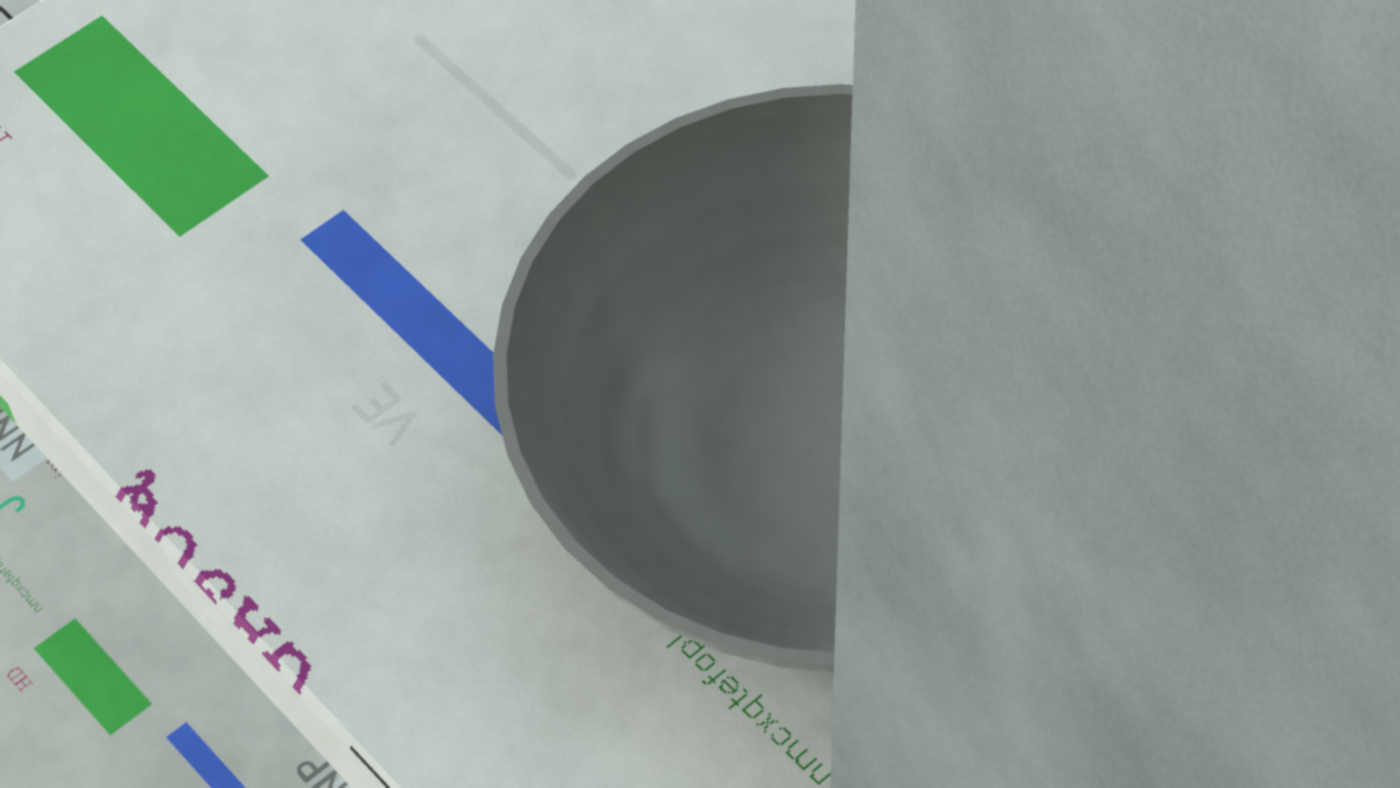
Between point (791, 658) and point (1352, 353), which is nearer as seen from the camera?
point (1352, 353)

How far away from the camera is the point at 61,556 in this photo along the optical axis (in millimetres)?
1390

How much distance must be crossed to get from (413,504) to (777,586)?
0.088 meters

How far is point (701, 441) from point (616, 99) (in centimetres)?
10.8

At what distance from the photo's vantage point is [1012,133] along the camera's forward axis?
39.0cm

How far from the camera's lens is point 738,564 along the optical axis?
67.9cm

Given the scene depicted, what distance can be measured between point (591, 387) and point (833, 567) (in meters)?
0.071

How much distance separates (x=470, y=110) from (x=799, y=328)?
0.109 m

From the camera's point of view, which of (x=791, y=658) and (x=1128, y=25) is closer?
(x=1128, y=25)

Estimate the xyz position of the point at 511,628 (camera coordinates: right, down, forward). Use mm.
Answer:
(-43, 53, 676)

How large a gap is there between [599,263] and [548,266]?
1.7 centimetres

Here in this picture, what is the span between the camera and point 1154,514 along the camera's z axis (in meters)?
0.407

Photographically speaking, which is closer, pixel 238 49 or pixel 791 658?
pixel 791 658

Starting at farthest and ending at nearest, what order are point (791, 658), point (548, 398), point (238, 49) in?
point (238, 49), point (548, 398), point (791, 658)

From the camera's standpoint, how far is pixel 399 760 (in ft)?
2.161

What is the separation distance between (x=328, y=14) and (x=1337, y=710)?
0.454 m

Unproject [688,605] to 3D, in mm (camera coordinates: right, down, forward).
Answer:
(-3, 47, 659)

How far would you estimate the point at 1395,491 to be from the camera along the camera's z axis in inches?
13.50

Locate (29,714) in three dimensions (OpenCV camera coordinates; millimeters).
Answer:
(-302, 144, 1345)

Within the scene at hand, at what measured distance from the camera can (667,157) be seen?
2.321 feet

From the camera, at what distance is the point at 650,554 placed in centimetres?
67.2

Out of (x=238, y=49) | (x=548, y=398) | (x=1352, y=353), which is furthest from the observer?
(x=238, y=49)

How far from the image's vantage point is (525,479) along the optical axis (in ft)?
2.139
